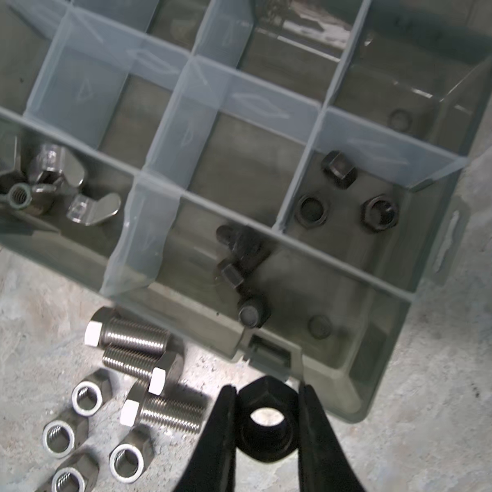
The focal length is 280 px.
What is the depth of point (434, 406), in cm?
17.9
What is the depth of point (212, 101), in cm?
17.6
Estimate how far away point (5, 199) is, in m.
0.187
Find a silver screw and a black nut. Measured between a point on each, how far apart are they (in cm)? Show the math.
Silver screw: pixel (108, 330), depth: about 17.9 cm
Black nut: pixel (341, 171), depth: about 16.7 cm
Difference in the image plane: about 17.4 cm
Depth difference = 17.9 - 16.7 = 1.2 cm
Straight-line distance = sqrt(difference in the image plane^2 + depth difference^2) = sqrt(17.4^2 + 1.2^2) = 17.4 cm
